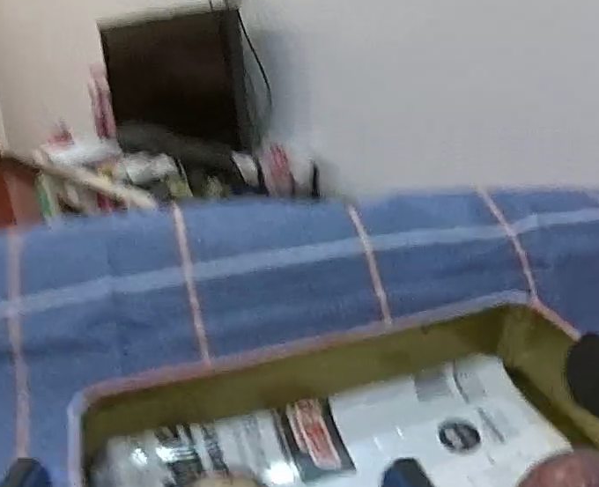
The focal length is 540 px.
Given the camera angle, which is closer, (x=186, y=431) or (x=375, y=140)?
(x=186, y=431)

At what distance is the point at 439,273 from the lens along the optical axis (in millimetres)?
270

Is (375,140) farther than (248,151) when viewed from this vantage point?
No

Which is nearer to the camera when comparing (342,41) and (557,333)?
(557,333)

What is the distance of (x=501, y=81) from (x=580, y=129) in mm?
196

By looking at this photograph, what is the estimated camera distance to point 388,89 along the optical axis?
1.28 m

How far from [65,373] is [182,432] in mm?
69

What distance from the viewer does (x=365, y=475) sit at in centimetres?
19.5

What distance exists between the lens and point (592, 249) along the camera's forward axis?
0.29 metres

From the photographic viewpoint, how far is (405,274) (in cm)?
26.7

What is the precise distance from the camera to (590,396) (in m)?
0.11

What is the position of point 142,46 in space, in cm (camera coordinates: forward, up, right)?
(171.3, 69.2, -50.9)

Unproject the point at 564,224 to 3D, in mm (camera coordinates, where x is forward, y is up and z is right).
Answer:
(297, 17, 159)

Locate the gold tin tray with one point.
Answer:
(89,430)

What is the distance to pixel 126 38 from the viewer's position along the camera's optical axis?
1756mm

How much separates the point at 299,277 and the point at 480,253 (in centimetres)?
10.0

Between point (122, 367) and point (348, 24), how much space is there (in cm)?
125.7

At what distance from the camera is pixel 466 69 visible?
1113mm
